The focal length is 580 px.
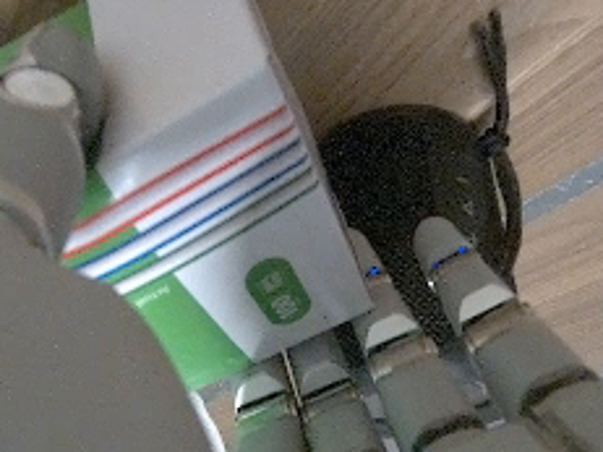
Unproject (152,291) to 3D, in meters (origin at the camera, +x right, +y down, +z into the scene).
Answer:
(-0.032, 0.013, 0.122)

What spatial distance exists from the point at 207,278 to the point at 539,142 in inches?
7.07

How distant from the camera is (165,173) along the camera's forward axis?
4.23 inches

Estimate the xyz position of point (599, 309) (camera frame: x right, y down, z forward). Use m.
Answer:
(0.196, 0.053, 0.391)

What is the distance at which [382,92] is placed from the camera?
0.723ft

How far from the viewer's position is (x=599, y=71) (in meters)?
0.225

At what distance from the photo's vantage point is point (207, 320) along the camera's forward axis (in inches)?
5.18

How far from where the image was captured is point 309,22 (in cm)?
19.9

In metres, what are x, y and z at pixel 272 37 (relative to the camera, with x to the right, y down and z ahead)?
(-0.010, -0.055, 0.203)

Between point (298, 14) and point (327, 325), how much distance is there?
100 millimetres

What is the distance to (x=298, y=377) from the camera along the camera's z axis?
0.141 m

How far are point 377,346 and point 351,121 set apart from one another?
0.344 feet

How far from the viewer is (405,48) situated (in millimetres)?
210

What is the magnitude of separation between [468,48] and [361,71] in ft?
0.120

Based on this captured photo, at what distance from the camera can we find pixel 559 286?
0.360 meters

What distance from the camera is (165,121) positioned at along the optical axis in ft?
0.339
